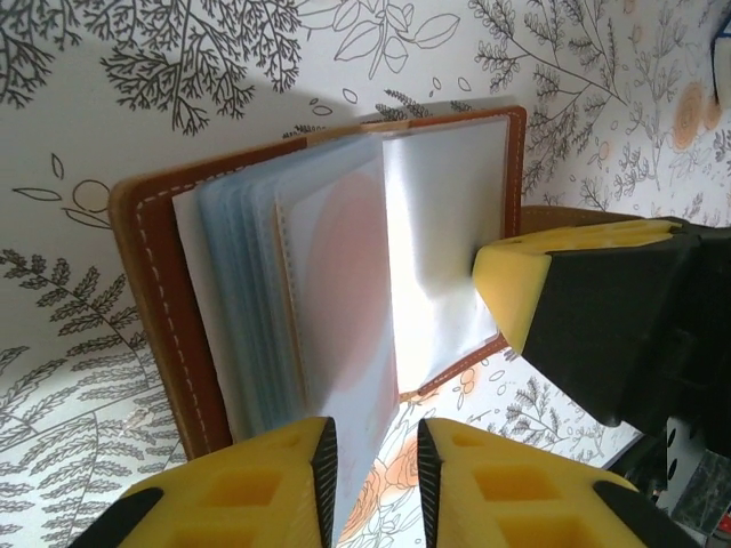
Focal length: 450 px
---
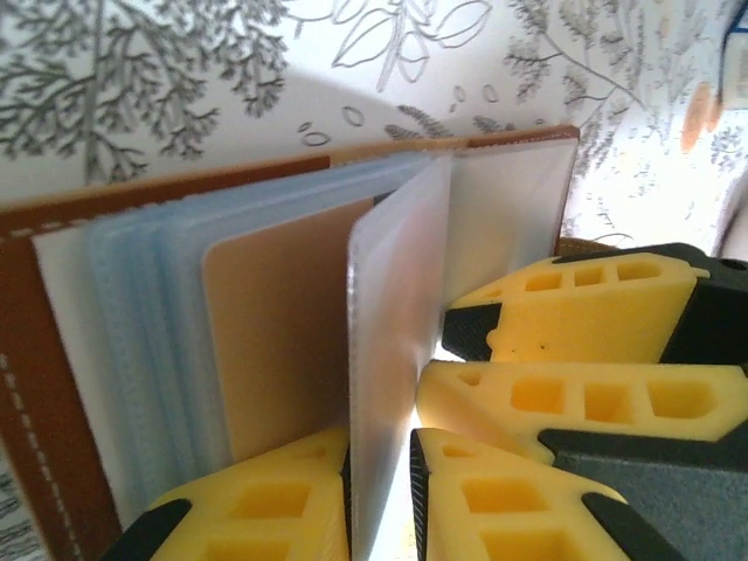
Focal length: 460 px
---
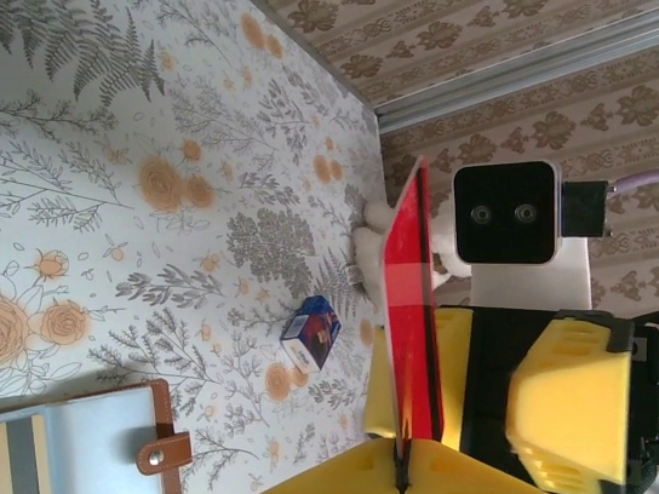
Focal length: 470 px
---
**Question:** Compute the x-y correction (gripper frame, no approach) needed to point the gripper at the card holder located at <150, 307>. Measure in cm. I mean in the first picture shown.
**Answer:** 4.5 centimetres to the left; 2.8 centimetres up

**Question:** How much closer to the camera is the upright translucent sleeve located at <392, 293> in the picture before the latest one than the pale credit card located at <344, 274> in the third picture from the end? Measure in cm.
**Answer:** 3.1 centimetres

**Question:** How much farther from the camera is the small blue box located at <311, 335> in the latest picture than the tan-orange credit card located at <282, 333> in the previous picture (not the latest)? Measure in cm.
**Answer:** 43.9 centimetres

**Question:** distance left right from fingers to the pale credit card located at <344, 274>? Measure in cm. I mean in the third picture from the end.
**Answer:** 0.8 centimetres to the left

